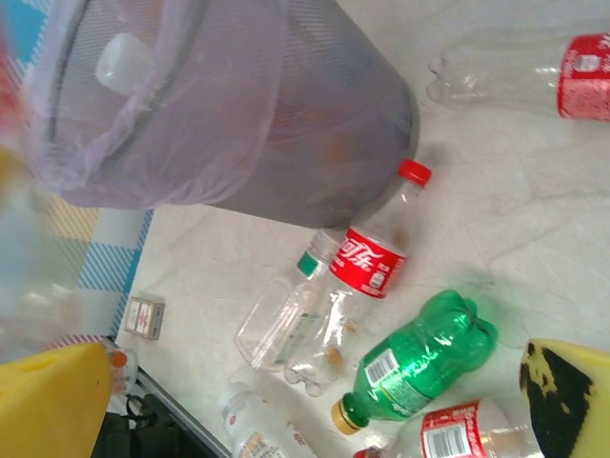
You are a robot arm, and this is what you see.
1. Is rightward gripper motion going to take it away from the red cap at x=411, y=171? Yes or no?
No
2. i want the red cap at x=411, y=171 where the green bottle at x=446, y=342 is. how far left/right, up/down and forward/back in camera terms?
0.9 centimeters right / 13.6 centimeters down / 7.1 centimeters back
